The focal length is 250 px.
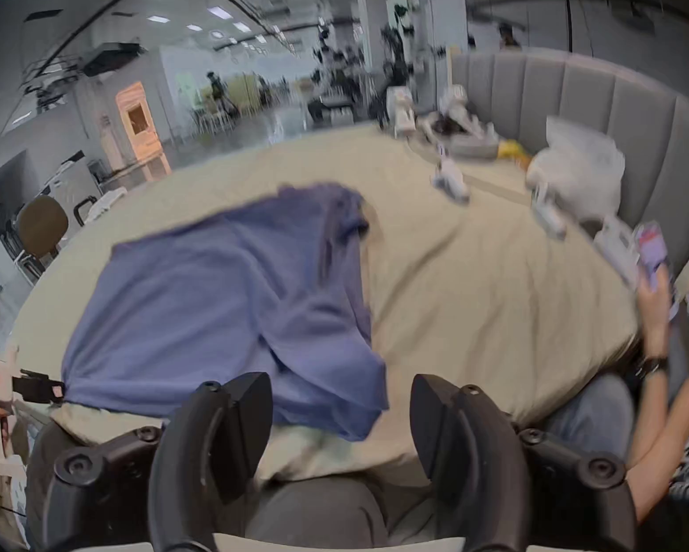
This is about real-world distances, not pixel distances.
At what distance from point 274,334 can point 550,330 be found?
0.32m

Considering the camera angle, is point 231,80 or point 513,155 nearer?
point 513,155

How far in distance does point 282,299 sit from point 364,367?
0.15m

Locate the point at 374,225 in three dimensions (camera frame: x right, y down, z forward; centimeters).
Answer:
(5.1, -8.5, 41.8)

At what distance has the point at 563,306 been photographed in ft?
0.82

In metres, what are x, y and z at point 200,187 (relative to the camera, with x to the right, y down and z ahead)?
(-0.458, -0.277, 0.676)

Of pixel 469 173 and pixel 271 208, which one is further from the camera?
pixel 469 173

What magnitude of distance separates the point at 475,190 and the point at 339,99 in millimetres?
3814

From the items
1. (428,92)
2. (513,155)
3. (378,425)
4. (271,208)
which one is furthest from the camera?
(428,92)

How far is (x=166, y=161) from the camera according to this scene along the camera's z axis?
3680mm

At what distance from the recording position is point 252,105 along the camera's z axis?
17.309 feet

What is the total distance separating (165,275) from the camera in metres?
0.38

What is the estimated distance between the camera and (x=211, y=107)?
194.68 inches

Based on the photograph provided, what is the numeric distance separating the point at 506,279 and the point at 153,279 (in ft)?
1.91

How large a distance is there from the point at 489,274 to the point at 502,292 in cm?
3.5

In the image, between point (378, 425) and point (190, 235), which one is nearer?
point (378, 425)

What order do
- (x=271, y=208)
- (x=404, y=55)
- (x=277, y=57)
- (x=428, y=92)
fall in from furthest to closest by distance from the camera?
(x=277, y=57) → (x=428, y=92) → (x=404, y=55) → (x=271, y=208)

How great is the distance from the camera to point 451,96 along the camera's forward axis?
736mm

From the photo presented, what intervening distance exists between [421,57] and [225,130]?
4.38 metres

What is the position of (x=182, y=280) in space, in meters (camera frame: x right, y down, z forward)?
(-0.273, 0.010, 0.367)

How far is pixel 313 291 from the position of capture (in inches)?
12.05

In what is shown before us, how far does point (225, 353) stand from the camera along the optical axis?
26.6 centimetres

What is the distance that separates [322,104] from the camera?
10.650 ft
